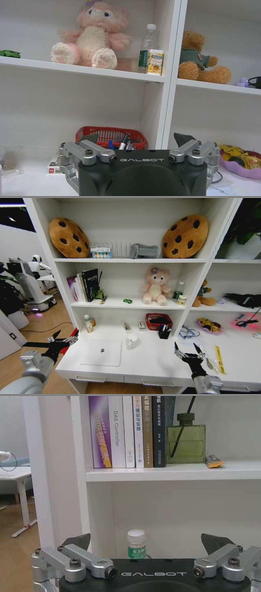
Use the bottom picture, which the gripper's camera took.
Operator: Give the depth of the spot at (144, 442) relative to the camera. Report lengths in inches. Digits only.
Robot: 19.8
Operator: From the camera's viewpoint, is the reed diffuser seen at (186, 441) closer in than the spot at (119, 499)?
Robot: yes
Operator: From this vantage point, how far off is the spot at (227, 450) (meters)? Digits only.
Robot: 0.660
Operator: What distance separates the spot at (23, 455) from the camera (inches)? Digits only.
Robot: 195.6
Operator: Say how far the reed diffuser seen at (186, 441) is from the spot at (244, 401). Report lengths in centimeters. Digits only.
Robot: 23.1
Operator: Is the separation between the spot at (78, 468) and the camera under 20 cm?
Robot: no
